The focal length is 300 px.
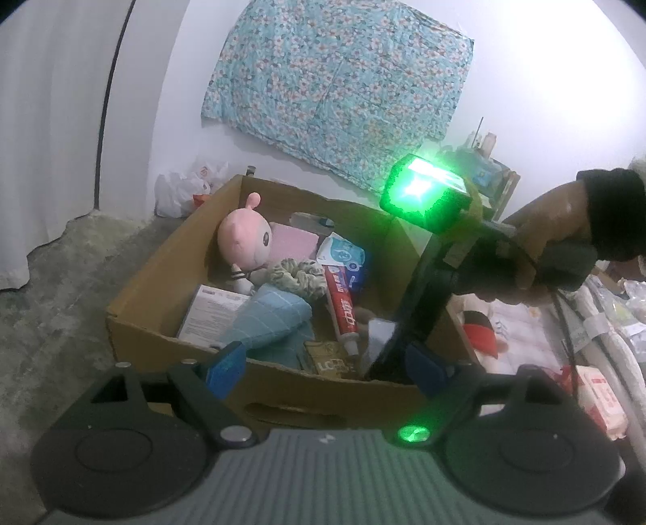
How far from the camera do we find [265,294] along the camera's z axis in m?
0.346

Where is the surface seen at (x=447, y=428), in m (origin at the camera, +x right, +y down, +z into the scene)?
(0.029, 0.037, 0.061)

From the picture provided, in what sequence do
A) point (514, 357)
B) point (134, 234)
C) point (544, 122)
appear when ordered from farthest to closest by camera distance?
1. point (544, 122)
2. point (134, 234)
3. point (514, 357)

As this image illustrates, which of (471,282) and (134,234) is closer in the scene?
(471,282)

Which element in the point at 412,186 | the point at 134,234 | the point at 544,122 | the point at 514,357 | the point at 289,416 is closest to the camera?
the point at 412,186

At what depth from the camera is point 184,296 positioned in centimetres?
31.0

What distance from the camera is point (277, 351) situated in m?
0.302

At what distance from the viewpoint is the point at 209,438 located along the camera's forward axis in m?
0.058

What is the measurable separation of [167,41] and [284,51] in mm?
712

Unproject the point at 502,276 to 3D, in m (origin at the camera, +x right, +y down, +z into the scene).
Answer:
(0.133, 0.001, 0.200)

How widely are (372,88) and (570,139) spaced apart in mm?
1539

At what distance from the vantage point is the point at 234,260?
387mm

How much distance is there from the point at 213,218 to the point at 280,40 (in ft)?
4.881

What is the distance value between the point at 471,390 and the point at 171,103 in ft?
4.708

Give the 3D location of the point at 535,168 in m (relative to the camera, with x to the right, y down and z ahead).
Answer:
(1.454, -0.737, 1.644)

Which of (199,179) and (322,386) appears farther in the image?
(199,179)

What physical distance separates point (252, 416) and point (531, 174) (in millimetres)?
2225

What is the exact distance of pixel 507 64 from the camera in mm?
1306

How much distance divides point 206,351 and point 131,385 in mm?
103

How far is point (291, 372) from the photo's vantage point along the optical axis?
182mm

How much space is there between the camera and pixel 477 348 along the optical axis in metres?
0.346

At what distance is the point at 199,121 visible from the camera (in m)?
1.445

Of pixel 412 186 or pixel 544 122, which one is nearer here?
pixel 412 186
